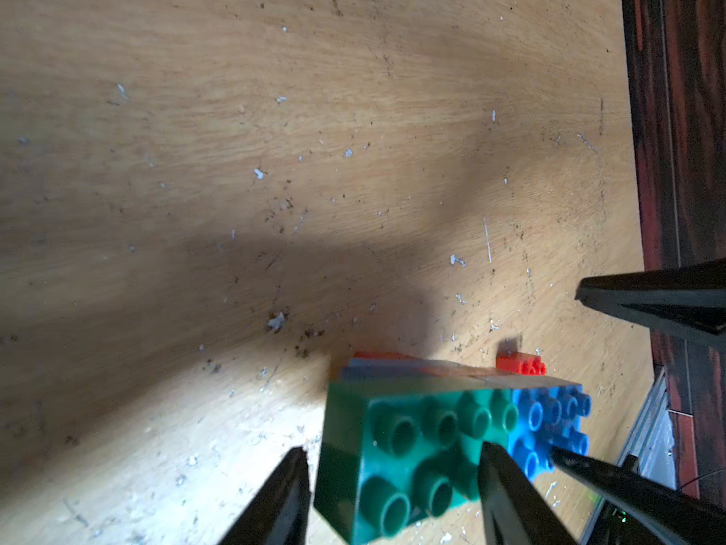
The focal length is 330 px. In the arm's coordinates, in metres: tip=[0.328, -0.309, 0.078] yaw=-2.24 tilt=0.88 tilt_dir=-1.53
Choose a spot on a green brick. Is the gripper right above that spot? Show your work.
Green brick: at (405, 434)
Going straight down, the gripper lands at: (388, 461)
Offset right in the image ≈ -0.003 m
Offset up in the image ≈ 0.010 m
Image right, in the arm's axes = (cos(yaw), sin(yaw)) = (cos(-2.24), sin(-2.24)) = (-0.620, -0.784)
Image up, in the arm's axes = (-sin(yaw), cos(yaw)) = (0.784, -0.620)
Move = offset right × image right + offset up × image up = -0.003 × (-0.620, -0.784) + 0.010 × (0.784, -0.620) = (0.010, -0.004) m
Target = tip + move = (0.328, -0.309) + (0.010, -0.004) = (0.338, -0.313) m
Length of the move = √(0.010² + (-0.004)²) = 0.011 m
Lined up (within 0.02 m)? 0.011 < 0.02, so yes
